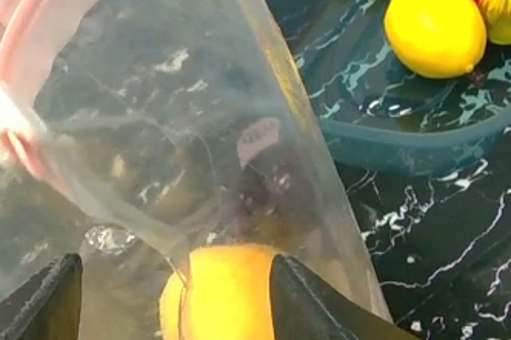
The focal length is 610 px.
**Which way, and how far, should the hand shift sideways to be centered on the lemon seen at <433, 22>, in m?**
0.193 to the right

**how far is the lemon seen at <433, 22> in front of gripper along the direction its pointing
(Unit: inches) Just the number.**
12.0

